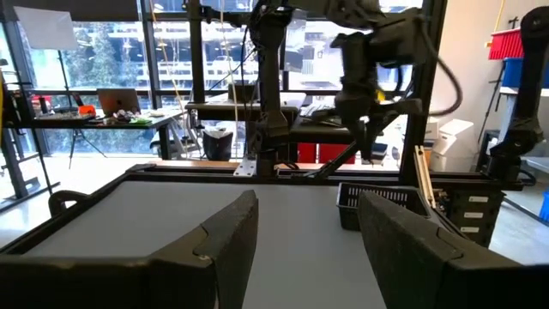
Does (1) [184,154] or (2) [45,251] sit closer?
(2) [45,251]

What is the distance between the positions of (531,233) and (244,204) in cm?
259.5

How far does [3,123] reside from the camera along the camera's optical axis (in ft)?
5.78

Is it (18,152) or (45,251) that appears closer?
(45,251)

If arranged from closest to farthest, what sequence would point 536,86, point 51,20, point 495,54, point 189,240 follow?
1. point 189,240
2. point 536,86
3. point 495,54
4. point 51,20

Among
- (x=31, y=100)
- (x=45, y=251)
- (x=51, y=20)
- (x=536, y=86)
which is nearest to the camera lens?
(x=45, y=251)

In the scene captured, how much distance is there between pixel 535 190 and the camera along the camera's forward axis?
2556mm

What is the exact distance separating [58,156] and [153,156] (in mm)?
1191

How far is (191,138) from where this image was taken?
285.4 centimetres

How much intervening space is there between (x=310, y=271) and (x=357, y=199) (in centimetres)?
22.5

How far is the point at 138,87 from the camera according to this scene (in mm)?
3192

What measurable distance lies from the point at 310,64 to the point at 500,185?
2677 millimetres

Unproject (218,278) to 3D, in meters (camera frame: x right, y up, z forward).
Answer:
(-0.013, -0.026, 0.059)

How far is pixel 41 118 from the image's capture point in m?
1.80

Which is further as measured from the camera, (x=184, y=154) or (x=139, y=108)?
(x=184, y=154)

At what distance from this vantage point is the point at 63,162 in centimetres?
309.5

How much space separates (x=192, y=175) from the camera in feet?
2.35

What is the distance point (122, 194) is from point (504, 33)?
2.83m

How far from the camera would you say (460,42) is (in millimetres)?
2860

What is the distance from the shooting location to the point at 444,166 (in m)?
3.06

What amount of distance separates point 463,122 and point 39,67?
15.245 feet

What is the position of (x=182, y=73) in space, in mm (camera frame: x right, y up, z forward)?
(-1094, 969, 3196)

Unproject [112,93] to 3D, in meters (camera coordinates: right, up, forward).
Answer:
(-1.243, 0.486, 2.086)
